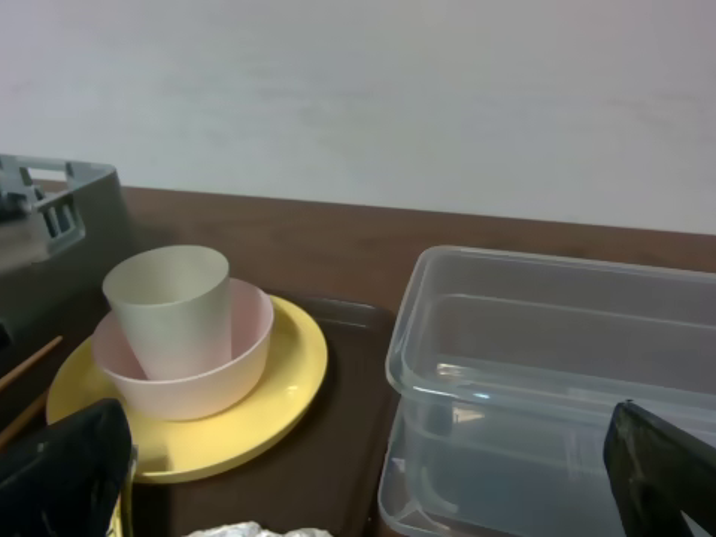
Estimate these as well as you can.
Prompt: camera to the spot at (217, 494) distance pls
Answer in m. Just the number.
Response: 0.270

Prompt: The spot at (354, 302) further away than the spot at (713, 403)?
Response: Yes

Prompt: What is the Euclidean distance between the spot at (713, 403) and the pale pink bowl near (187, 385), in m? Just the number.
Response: 0.339

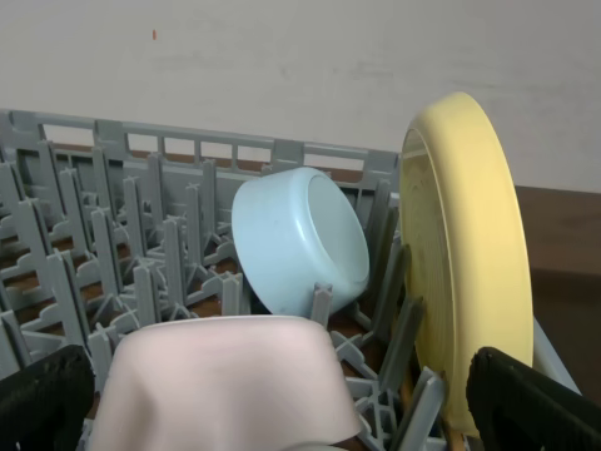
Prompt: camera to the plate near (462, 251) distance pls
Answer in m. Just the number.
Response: 0.156

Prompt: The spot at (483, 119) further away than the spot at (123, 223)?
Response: No

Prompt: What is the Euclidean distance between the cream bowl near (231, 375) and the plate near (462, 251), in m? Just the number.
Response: 0.096

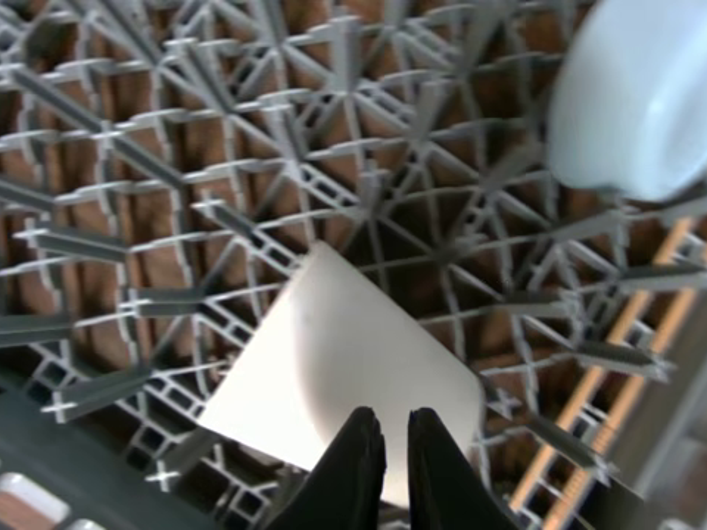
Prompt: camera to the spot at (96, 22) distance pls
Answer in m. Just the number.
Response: 0.306

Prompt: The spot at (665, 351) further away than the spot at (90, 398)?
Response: Yes

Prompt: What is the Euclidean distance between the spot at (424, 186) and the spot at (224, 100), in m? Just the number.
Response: 0.127

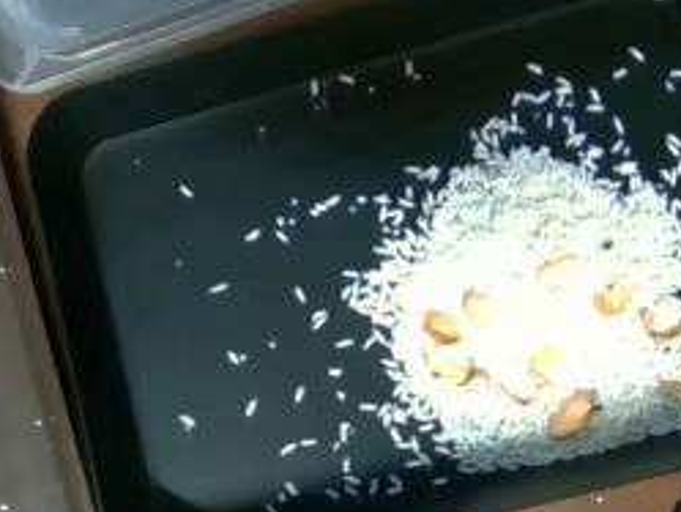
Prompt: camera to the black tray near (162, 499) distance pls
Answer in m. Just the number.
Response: 0.336

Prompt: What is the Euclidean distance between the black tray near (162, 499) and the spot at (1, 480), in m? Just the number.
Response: 0.066

